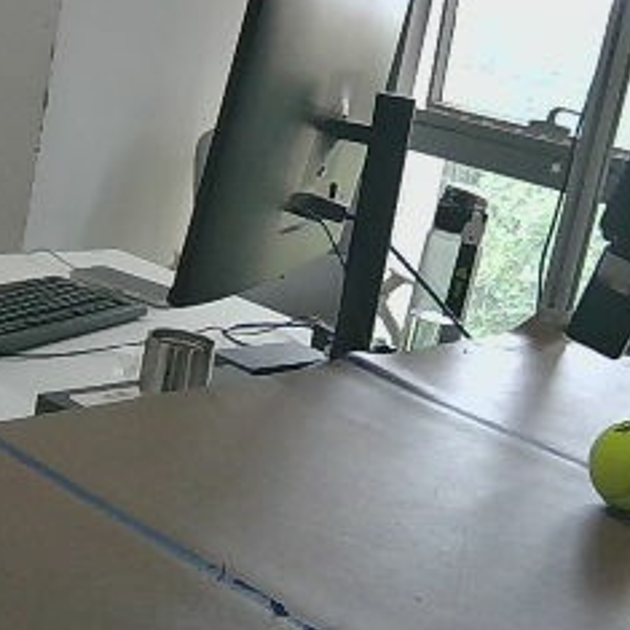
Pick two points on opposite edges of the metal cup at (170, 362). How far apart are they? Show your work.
Actual size ≈ 5.4 cm
Edge pixels: (144, 358), (210, 369)
Apparent size = √((210 − 144)² + (369 − 358)²) = 67 px
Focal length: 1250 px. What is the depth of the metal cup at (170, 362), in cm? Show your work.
Distance = focal length × actual size / apparent size = 1250 × 5.4 / 67 = 100.7 cm
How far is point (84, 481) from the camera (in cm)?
75.1
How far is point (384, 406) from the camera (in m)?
1.021
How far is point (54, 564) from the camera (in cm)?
64.1
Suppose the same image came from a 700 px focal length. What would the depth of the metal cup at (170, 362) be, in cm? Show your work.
Distance = focal length × actual size / apparent size = 700 × 5.4 / 67 = 56.4 cm
